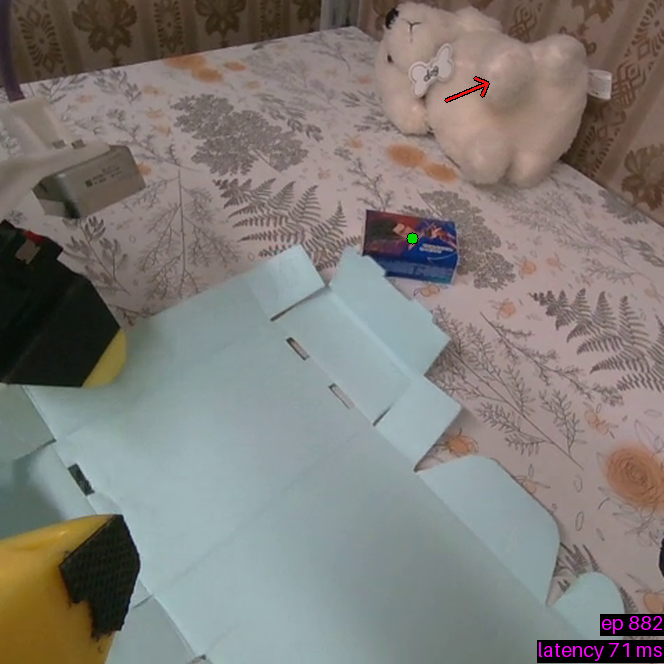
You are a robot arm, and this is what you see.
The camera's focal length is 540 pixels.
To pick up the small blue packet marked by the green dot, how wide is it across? approx. 2.9 inches
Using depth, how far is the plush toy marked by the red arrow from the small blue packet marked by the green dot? approx. 5.9 inches
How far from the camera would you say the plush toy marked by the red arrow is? approx. 17.6 inches
